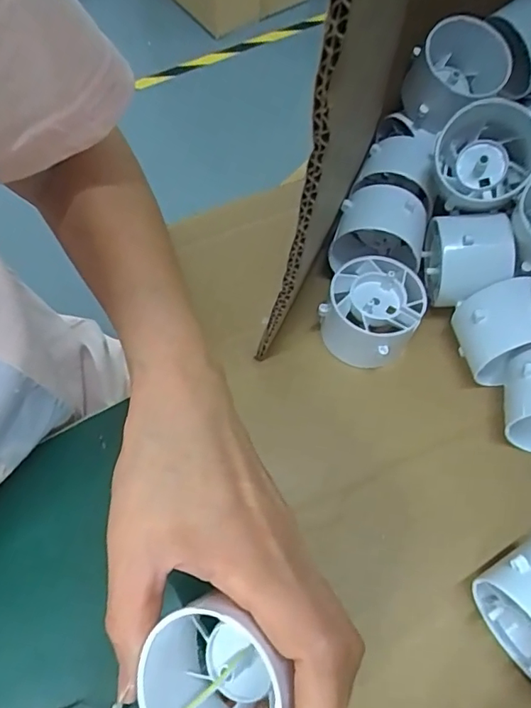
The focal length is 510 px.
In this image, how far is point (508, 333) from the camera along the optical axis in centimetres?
23.9

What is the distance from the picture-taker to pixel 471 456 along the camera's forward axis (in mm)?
260

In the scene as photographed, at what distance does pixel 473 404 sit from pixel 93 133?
0.745ft

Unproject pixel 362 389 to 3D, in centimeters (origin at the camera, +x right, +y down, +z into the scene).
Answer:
(5.2, 1.9, 27.8)

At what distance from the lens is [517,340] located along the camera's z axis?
0.234m

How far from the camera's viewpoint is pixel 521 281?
0.249 m

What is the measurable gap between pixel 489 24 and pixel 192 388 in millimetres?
254

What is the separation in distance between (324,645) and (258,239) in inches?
9.38

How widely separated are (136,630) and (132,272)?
0.146 meters

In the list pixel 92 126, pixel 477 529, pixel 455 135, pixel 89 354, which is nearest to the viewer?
pixel 92 126

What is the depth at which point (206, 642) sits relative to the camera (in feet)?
0.608

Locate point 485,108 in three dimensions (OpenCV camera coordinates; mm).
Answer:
(109, -121, 253)

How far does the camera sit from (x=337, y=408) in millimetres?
273

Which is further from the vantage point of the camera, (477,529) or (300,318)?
(300,318)

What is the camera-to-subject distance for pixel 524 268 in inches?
10.16

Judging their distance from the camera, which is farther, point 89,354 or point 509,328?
point 89,354

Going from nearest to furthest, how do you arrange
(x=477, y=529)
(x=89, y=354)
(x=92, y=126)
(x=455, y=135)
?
(x=92, y=126) → (x=477, y=529) → (x=455, y=135) → (x=89, y=354)

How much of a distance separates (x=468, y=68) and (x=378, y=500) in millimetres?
247

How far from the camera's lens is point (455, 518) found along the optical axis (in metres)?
0.247

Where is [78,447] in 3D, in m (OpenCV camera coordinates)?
(-0.099, 0.050, 0.273)

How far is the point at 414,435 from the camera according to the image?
0.265 m

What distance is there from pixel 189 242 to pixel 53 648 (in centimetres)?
22.9

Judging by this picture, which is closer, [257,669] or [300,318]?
[257,669]
